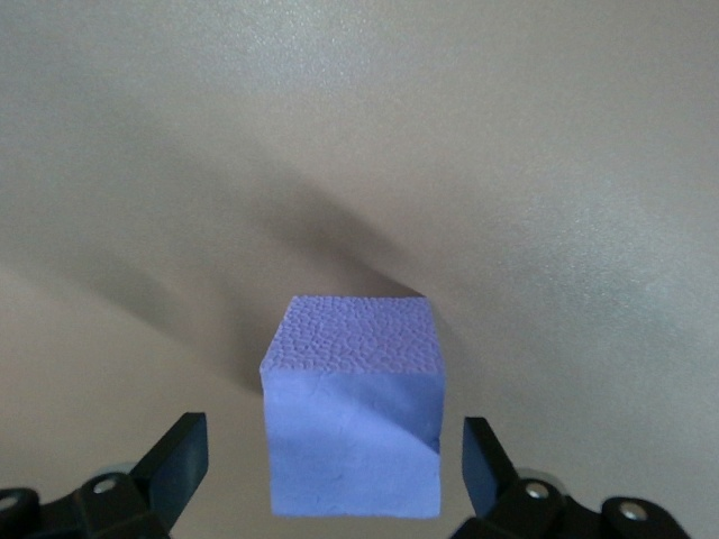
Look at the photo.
the purple block @ <353, 416> z distance from camera (cm) = 14.1
Tool tip up/down in camera frame to the purple block @ <353, 416> = up
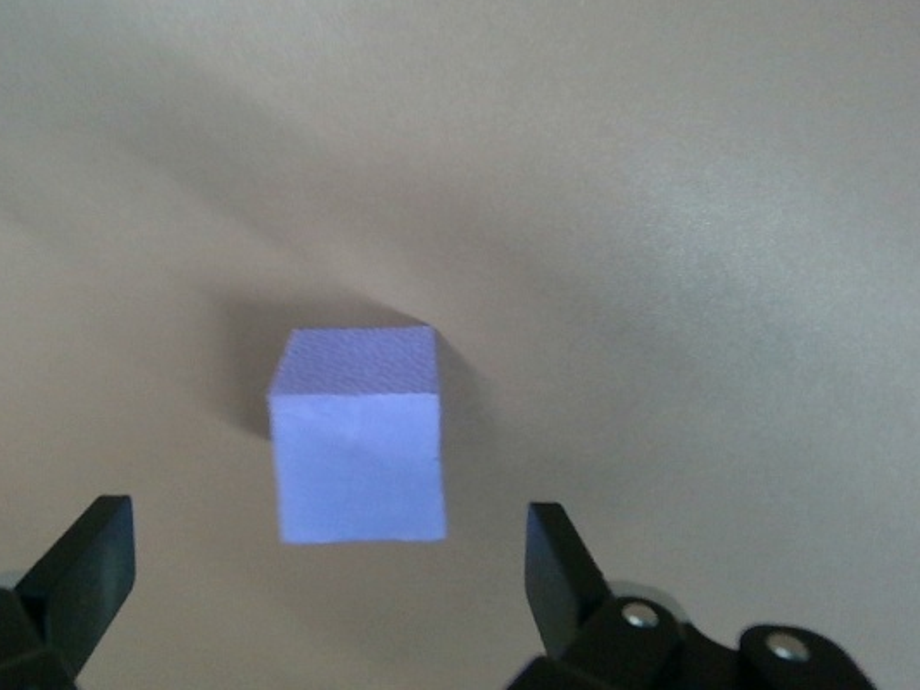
the purple block z distance from camera (cm) = 23.4
